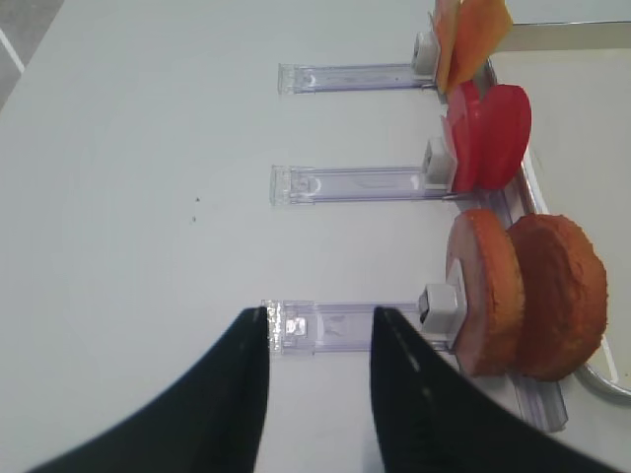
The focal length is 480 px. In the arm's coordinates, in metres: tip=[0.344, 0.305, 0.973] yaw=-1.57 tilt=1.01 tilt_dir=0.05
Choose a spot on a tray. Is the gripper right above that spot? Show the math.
Tray: pixel (582, 118)
Going straight down, the gripper lands at: (344, 467)
Gap right in the image ≈ 0.222 m
Gap up in the image ≈ 0.273 m
Image right, in the arm's axes = (cos(yaw), sin(yaw)) = (cos(-1.57), sin(-1.57)) = (0.001, -1.000)
Image up, in the arm's axes = (-sin(yaw), cos(yaw)) = (1.000, 0.001)
Move = gap right · image right + gap up · image up = 0.222 · (0.001, -1.000) + 0.273 · (1.000, 0.001) = (0.273, -0.222) m
New position = tip + move = (0.344, 0.305) + (0.273, -0.222) = (0.617, 0.083) m
Length of the move = √(0.273² + (-0.222)²) = 0.352 m
Lined up (within 0.02 m)? 0.352 ≥ 0.02, so no
